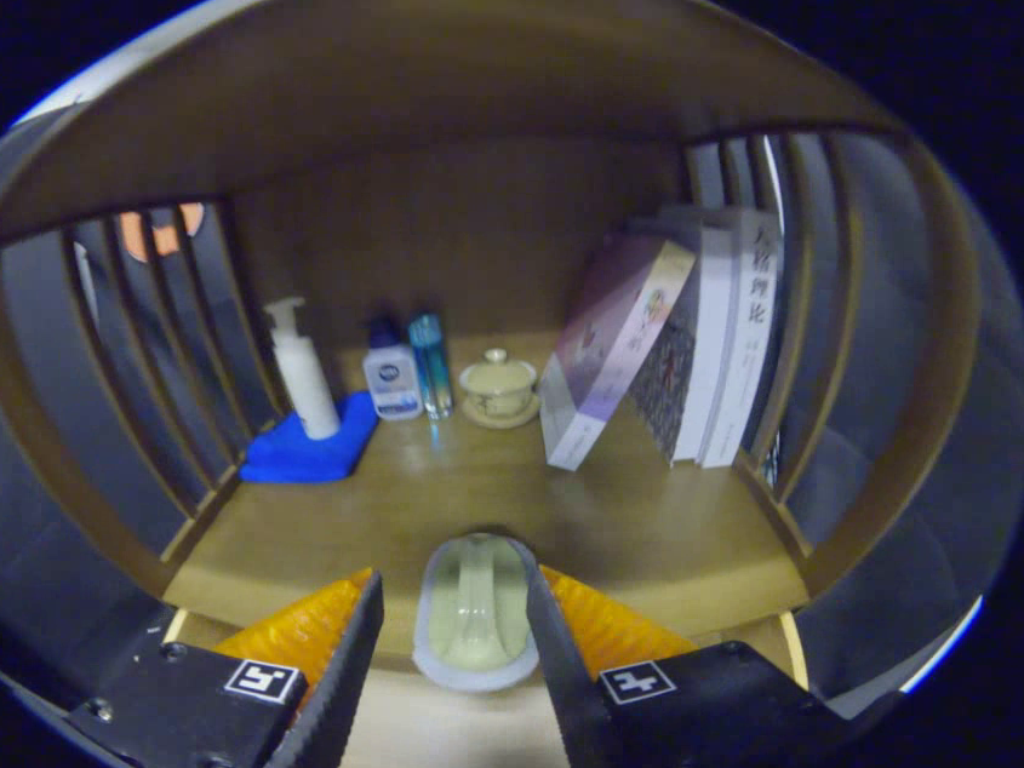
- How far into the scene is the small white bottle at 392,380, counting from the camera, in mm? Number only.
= 438
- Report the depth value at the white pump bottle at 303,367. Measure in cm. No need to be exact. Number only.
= 39
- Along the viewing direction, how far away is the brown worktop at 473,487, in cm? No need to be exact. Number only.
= 35
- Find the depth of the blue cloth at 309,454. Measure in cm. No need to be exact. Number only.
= 39
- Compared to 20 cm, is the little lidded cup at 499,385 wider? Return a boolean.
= False
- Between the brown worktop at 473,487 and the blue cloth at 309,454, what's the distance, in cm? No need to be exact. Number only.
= 17
